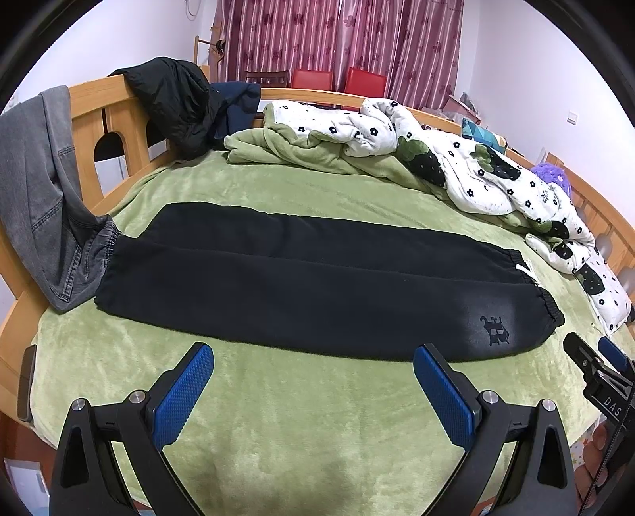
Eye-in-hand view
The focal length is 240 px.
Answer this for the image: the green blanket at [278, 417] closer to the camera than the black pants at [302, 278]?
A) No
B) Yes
B

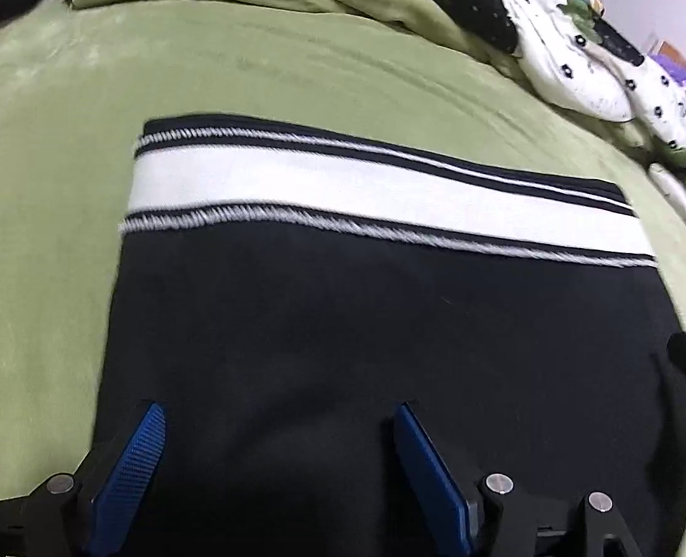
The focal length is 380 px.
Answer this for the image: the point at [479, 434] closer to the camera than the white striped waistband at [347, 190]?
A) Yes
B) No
A

